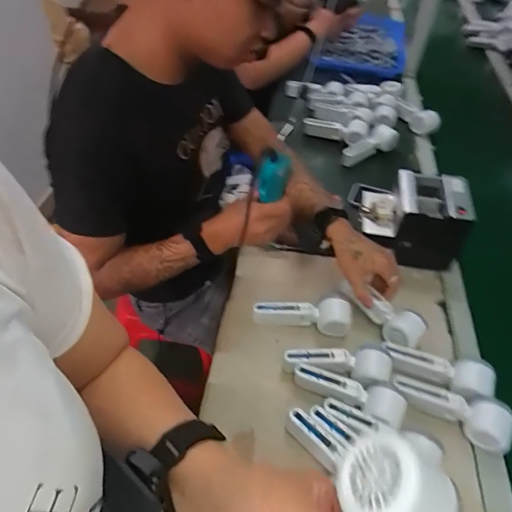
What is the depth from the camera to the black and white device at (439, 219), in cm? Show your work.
Edges: (434, 176), (434, 270)
Real size across the view ~ 18.8 cm
Size in pixels = 270 - 176 = 94 px
Focal length ~ 400 px
Distance = focal length * real size / size in pixels = 400 * 18.8 / 94 = 80.0 cm
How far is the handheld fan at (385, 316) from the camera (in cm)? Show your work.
Edges: (341, 286), (425, 333)
Real size across the view ~ 16.9 cm
Size in pixels = sqrt((425 - 341)**2 + (333 - 286)**2) = 96 px
Distance = focal length * real size / size in pixels = 400 * 16.9 / 96 = 70.4 cm
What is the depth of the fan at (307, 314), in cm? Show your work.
Edges: (254, 304), (351, 321)
Real size across the view ~ 17.4 cm
Size in pixels = sqrt((351 - 254)**2 + (321 - 304)**2) = 98 px
Distance = focal length * real size / size in pixels = 400 * 17.4 / 98 = 71.0 cm
